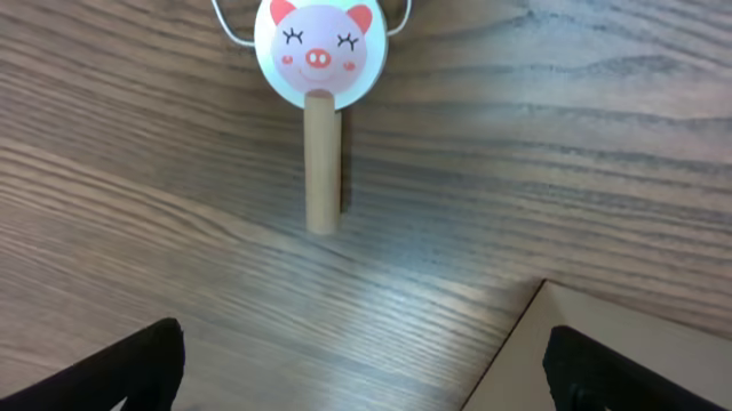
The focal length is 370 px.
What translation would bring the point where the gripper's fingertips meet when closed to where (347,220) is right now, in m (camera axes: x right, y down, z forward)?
(-0.010, -0.027, 0.088)

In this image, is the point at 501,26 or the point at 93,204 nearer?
the point at 501,26

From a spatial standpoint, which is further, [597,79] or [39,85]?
[39,85]

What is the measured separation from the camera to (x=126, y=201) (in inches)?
7.85

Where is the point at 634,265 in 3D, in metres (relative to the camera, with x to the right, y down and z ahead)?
(0.122, 0.027, 0.169)

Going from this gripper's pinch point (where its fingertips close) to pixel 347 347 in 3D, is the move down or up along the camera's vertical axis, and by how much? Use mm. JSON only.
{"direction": "down", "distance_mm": 50}

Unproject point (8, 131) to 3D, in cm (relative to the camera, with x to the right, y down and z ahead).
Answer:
(-18.8, -3.9, 19.2)

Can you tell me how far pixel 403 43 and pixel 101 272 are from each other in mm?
220

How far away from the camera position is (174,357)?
3.54 inches

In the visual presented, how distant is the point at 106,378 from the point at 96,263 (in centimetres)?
19.3

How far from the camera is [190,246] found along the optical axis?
205 mm

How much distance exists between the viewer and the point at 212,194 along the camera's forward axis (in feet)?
0.620

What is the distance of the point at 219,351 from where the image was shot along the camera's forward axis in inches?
9.34

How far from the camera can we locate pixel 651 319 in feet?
0.580

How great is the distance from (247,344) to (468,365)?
13.4 cm

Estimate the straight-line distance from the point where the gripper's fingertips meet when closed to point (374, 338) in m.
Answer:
0.125

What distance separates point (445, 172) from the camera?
0.543 feet

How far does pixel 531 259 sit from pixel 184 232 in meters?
0.180

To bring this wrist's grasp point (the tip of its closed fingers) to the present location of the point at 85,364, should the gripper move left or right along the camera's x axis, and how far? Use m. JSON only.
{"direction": "left", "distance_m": 0.051}

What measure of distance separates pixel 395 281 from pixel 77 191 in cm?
18.0

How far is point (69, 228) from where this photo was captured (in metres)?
0.214

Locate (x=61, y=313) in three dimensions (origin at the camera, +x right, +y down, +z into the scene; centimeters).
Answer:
(-20.6, 7.2, 24.6)

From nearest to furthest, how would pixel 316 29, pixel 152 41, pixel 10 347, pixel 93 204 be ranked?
pixel 316 29 < pixel 152 41 < pixel 93 204 < pixel 10 347

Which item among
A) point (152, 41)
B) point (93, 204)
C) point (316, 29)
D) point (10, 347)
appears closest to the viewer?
point (316, 29)

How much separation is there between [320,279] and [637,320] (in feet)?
0.511

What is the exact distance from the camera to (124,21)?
0.159 m
